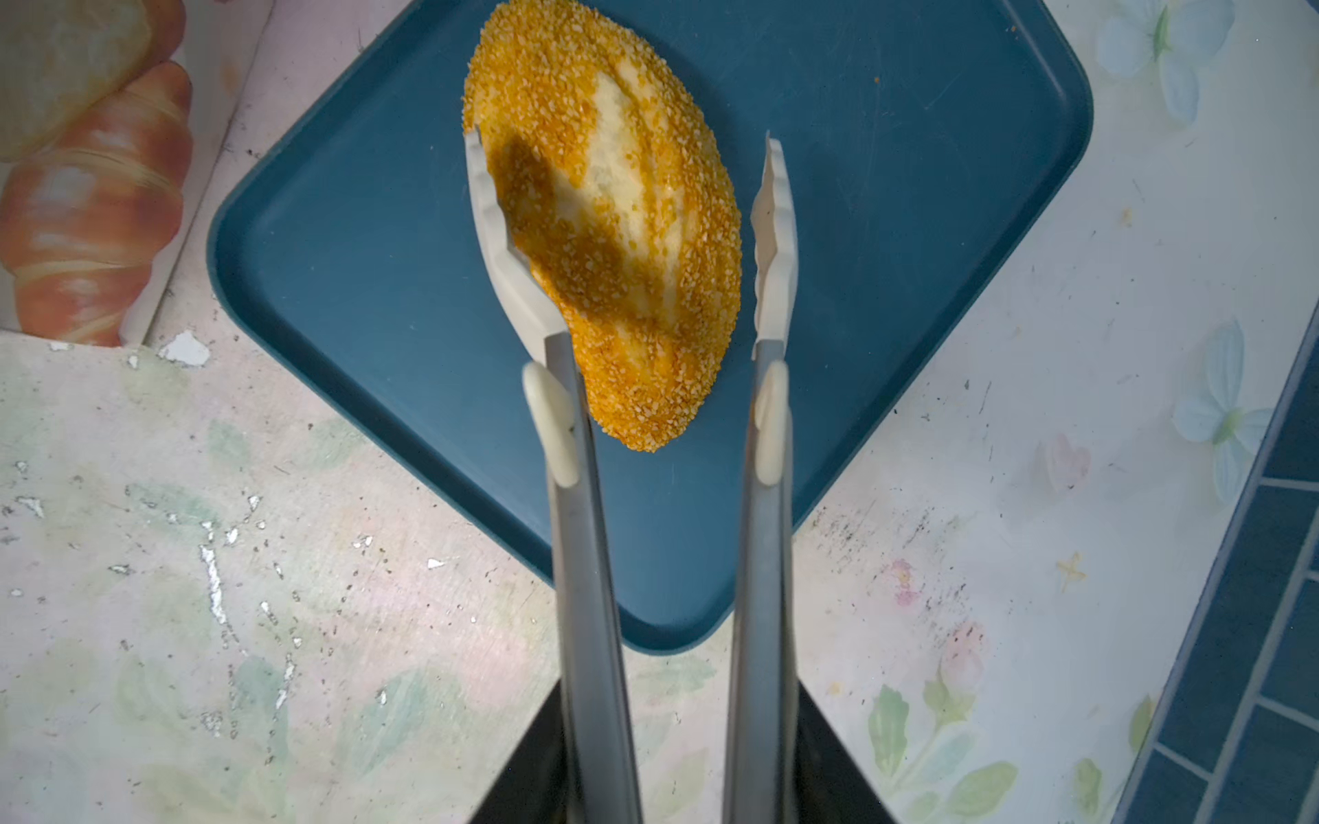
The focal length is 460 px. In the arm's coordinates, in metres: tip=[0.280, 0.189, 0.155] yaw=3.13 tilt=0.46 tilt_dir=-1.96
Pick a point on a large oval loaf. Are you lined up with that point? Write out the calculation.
Large oval loaf: at (627, 213)
Going straight down, the gripper lands at: (613, 529)
Offset right in the image ≈ 0.000 m
Offset up in the image ≈ 0.118 m
Image right, in the arm's axes = (cos(yaw), sin(yaw)) = (cos(3.13), sin(3.13)) = (-1.000, 0.012)
Image up, in the arm's axes = (-sin(yaw), cos(yaw)) = (-0.012, -1.000)
Move = offset right × image right + offset up × image up = 0.000 × (-1.000, 0.012) + 0.118 × (-0.012, -1.000) = (-0.001, -0.118) m
Goal = tip + move = (0.280, 0.189) + (-0.001, -0.118) = (0.279, 0.071) m
Length of the move = √((-0.001)² + (-0.118)²) = 0.118 m
Lined up (within 0.02 m)? 0.118 ≥ 0.02, so no
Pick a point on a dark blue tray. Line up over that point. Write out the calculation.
Dark blue tray: at (342, 299)
Going straight down, the gripper lands at: (613, 529)
Offset right in the image ≈ -0.116 m
Offset up in the image ≈ 0.099 m
Image right, in the arm's axes = (cos(yaw), sin(yaw)) = (cos(3.13), sin(3.13)) = (-1.000, 0.012)
Image up, in the arm's axes = (-sin(yaw), cos(yaw)) = (-0.012, -1.000)
Move = offset right × image right + offset up × image up = -0.116 × (-1.000, 0.012) + 0.099 × (-0.012, -1.000) = (0.115, -0.100) m
Goal = tip + move = (0.280, 0.189) + (0.115, -0.100) = (0.395, 0.089) m
Length of the move = √(0.115² + (-0.100)²) = 0.152 m
Lined up before the move (within 0.02 m)? 0.152 ≥ 0.02, so no
